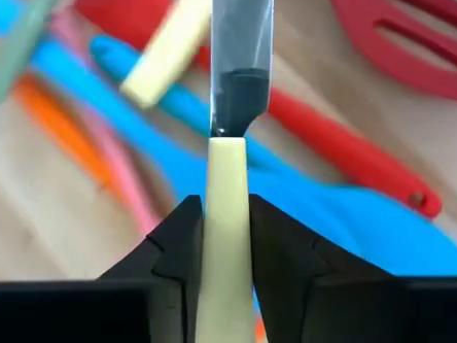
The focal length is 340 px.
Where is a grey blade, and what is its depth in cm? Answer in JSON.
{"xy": [238, 24], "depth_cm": 9.7}
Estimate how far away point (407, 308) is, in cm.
3.8
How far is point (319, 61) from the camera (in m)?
0.151
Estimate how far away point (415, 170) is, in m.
0.141
